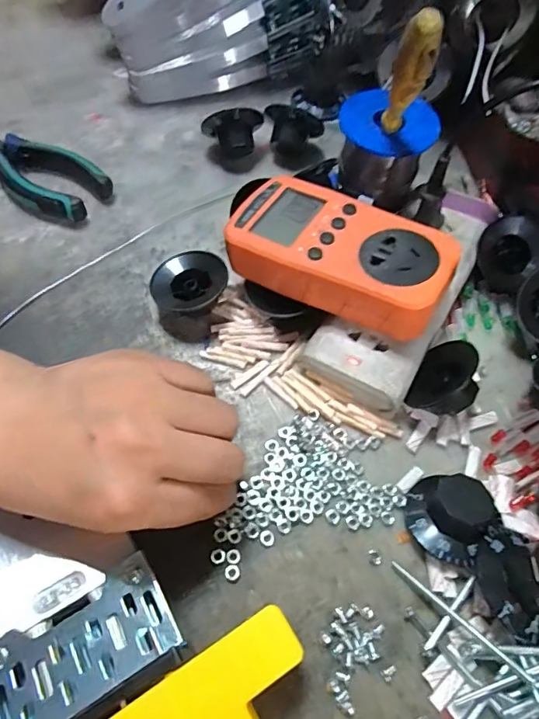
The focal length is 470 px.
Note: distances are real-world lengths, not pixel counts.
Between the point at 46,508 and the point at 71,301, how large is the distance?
162 mm

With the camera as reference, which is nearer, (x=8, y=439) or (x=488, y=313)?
(x=8, y=439)

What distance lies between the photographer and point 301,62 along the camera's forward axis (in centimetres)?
41.6

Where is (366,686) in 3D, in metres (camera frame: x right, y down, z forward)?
(0.044, 0.148, 0.214)

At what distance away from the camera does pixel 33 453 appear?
0.608 feet

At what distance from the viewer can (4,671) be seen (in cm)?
19.1

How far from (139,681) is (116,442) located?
9.1 centimetres

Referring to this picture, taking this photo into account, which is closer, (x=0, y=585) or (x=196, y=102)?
(x=0, y=585)

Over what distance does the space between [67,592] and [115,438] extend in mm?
88

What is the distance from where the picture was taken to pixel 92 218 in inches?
13.51

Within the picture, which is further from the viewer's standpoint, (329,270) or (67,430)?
(329,270)

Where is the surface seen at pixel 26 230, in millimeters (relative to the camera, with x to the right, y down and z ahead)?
(-173, -92, 336)

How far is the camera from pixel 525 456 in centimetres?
26.7

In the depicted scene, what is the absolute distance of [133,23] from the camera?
14.13 inches

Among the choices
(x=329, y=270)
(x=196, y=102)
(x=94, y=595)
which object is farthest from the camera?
(x=196, y=102)

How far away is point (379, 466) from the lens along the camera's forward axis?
266mm

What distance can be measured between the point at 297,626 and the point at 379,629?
0.126 ft

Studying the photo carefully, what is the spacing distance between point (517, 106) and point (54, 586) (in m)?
0.439

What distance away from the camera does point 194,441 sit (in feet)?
0.634

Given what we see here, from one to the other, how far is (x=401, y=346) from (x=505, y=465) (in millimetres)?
89

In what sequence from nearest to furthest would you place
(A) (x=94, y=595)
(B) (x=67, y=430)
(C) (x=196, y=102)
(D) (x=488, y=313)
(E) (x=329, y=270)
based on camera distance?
(B) (x=67, y=430)
(A) (x=94, y=595)
(E) (x=329, y=270)
(D) (x=488, y=313)
(C) (x=196, y=102)

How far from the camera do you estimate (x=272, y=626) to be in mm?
185

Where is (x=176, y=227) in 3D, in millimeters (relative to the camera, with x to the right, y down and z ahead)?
(-67, -95, 342)
